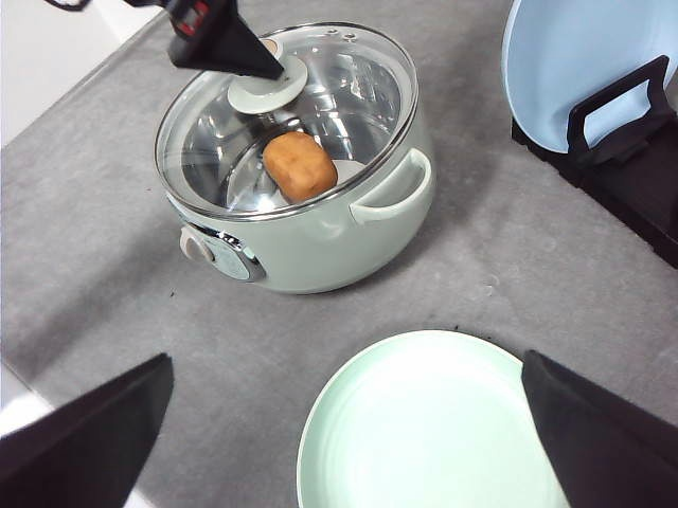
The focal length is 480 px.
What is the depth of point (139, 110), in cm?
73.4
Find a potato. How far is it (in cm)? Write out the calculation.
Position in the image: (298, 163)
Edges: (276, 180), (322, 149)
Span in the image = √((322 - 276)² + (180 - 149)²) = 55 px
True span ≈ 5.3 cm
Distance = focal length · true span / span in the image = 480 · 5.3 / 55 = 46.3 cm
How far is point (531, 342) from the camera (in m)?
0.40
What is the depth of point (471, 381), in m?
0.38
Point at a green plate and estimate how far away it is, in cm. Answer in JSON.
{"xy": [422, 423], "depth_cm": 37.4}
